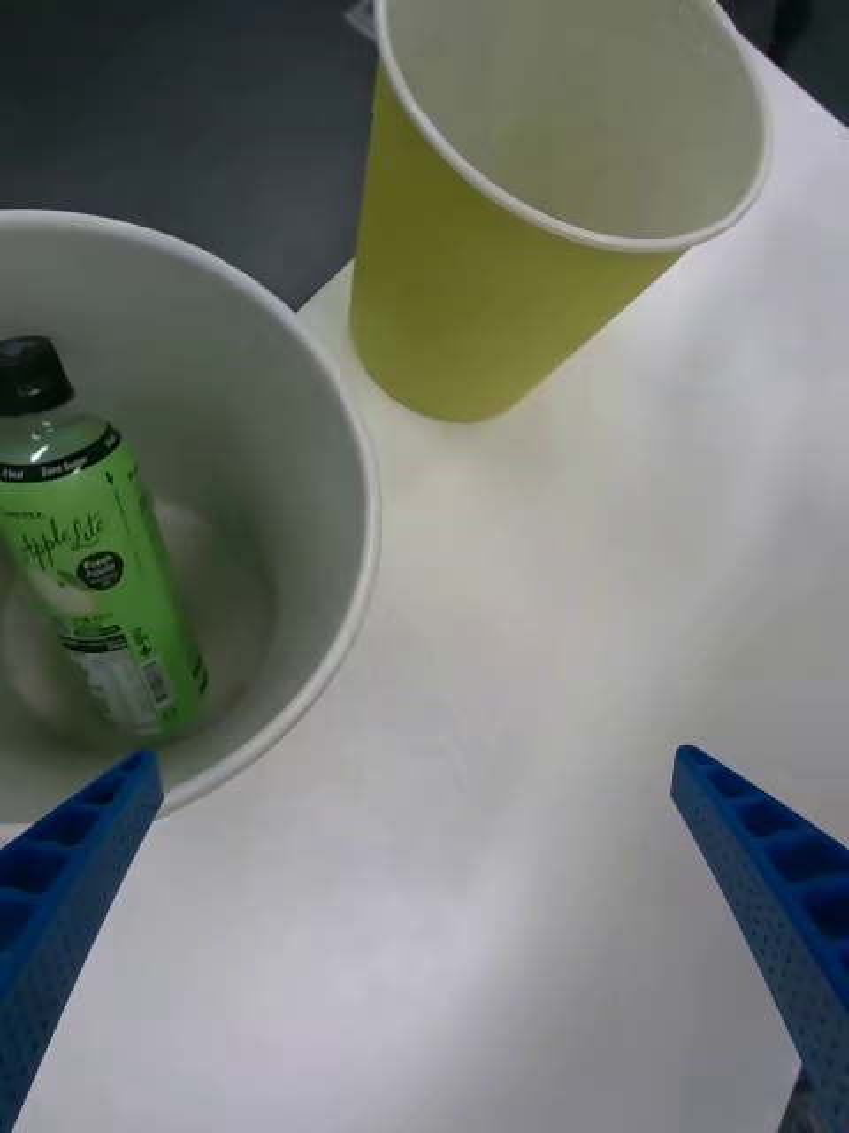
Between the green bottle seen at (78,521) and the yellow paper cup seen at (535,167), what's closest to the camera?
The green bottle, it seems.
